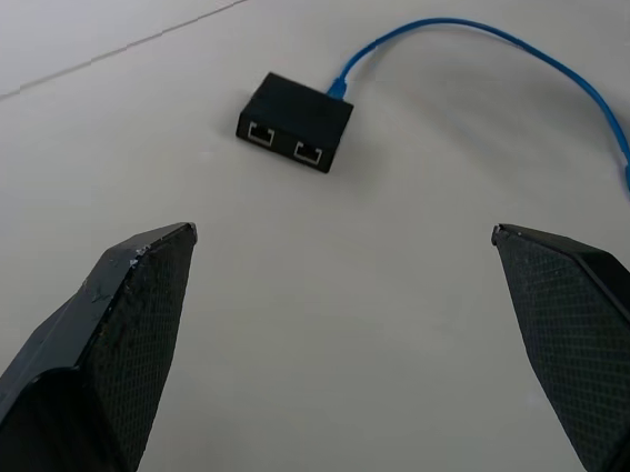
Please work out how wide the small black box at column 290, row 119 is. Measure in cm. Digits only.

5.1

